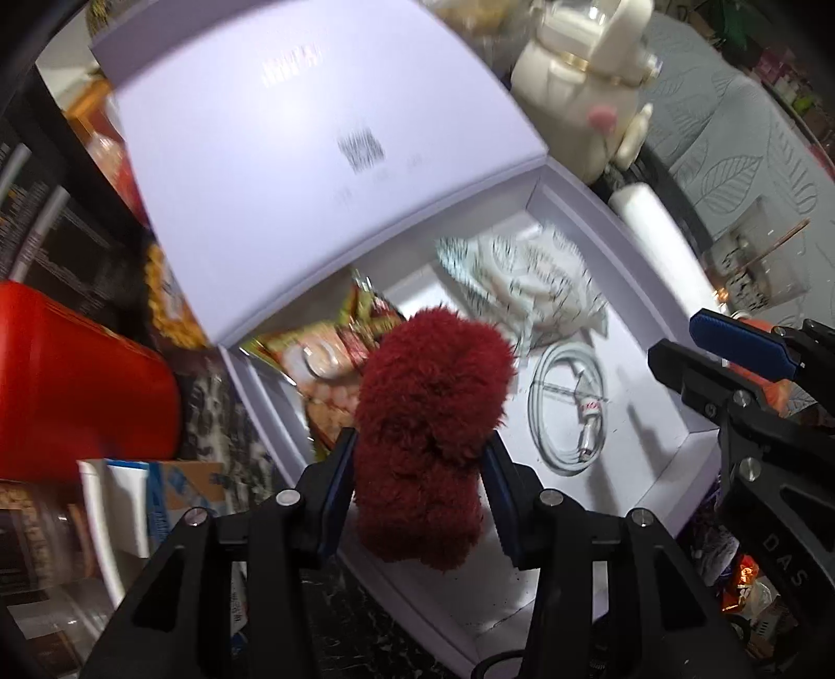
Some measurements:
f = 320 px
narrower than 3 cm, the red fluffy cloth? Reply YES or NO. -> NO.
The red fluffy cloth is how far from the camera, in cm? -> 9.9 cm.
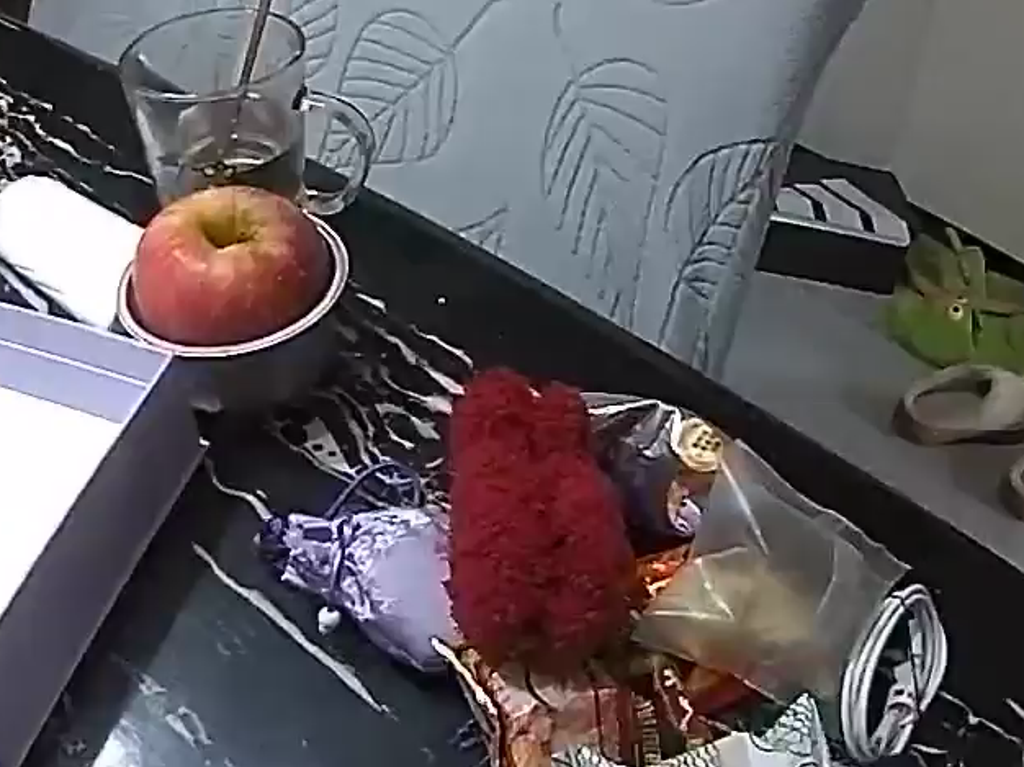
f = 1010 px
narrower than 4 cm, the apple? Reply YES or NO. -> NO.
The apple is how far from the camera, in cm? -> 37.9 cm.
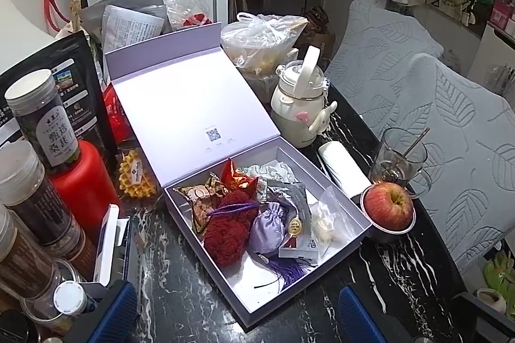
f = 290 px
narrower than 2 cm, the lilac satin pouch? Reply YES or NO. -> NO.
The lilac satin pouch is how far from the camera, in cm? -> 39.1 cm.
